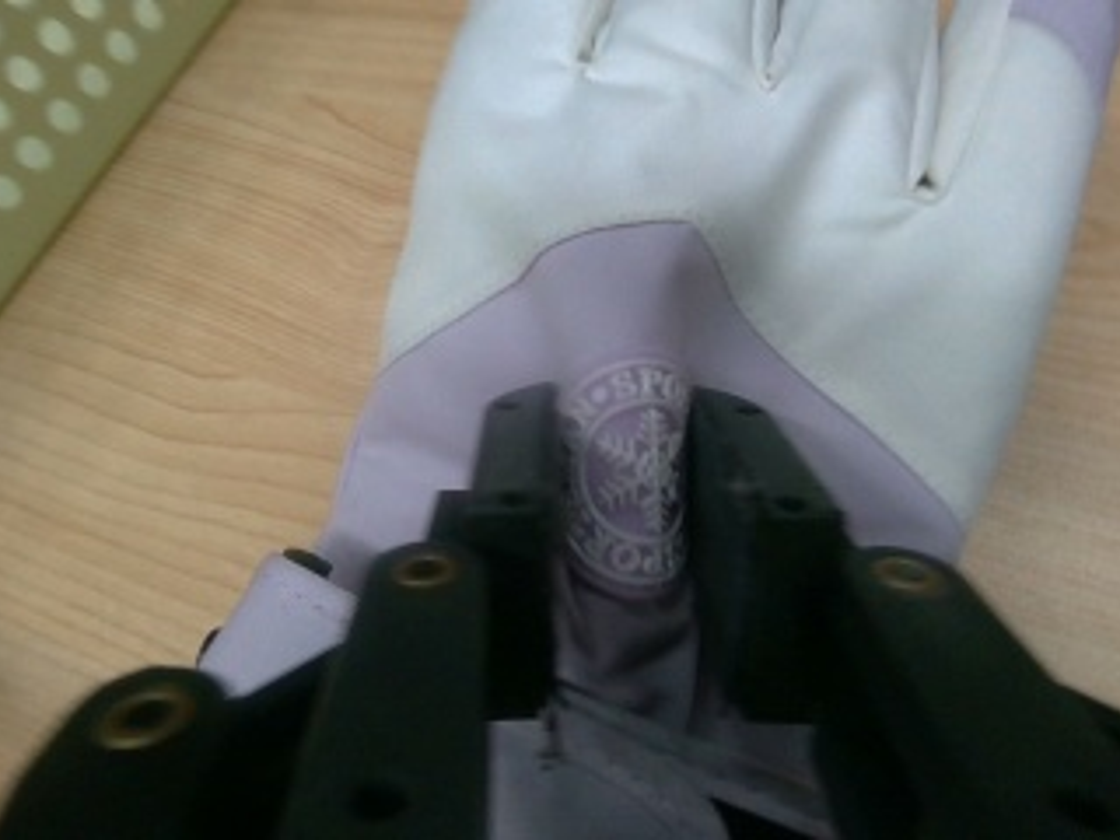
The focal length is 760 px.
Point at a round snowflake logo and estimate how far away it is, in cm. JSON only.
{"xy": [624, 407], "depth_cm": 9.8}
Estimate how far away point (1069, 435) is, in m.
0.155
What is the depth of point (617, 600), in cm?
9.3
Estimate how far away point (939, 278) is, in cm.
11.5
